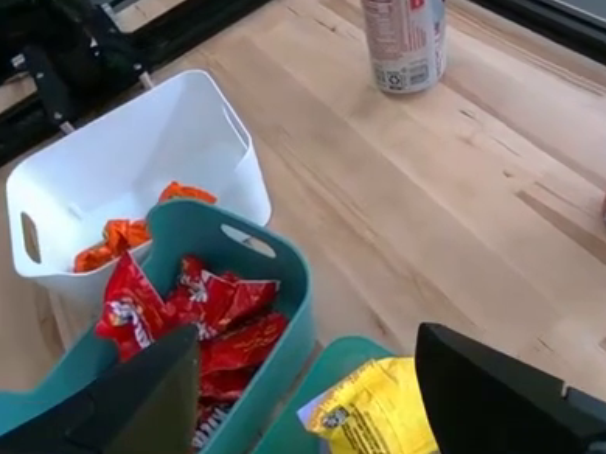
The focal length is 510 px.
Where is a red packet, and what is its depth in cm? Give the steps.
Position in the image: (135, 321)
Edges: (95, 329), (151, 287)
Size in pixels = √((151 − 95)² + (329 − 287)²) = 70 px
True size ≈ 4.9 cm
Depth = focal length × true size / size in pixels = 510 × 4.9 / 70 = 35.7 cm
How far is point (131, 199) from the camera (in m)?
0.483
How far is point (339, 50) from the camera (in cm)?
52.0
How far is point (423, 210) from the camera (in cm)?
38.4
